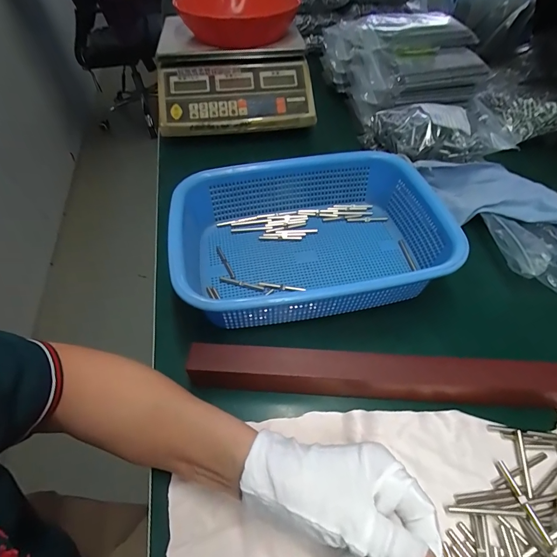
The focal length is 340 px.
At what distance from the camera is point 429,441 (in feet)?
0.928

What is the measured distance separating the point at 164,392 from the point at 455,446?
242mm

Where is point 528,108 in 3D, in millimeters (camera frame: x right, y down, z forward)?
(403, -275, 542)

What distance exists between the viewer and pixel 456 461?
0.272m

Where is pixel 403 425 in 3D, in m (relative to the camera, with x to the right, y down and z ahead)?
(0.108, 0.128, 0.292)

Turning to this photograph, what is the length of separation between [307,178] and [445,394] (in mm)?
291

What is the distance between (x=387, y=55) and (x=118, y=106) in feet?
6.229

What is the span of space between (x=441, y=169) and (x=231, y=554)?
49.1 cm

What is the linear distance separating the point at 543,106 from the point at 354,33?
0.332 metres

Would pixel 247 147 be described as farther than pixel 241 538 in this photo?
Yes

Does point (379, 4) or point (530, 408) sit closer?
point (530, 408)

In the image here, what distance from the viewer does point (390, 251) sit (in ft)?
1.364

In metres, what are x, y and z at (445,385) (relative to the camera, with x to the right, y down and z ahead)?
(0.145, 0.092, 0.291)

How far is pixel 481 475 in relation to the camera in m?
0.265

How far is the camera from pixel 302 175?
16.92 inches

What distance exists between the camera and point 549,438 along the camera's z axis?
10.94 inches

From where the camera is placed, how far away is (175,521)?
24.7cm

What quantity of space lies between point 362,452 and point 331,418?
86 mm

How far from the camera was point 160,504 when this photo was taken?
0.255m

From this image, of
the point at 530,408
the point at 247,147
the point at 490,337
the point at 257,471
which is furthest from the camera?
the point at 247,147

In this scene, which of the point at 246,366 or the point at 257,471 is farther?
the point at 246,366

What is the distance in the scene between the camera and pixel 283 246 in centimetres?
42.3

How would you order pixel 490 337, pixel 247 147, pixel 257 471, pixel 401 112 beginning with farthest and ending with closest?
pixel 247 147 > pixel 401 112 > pixel 490 337 > pixel 257 471
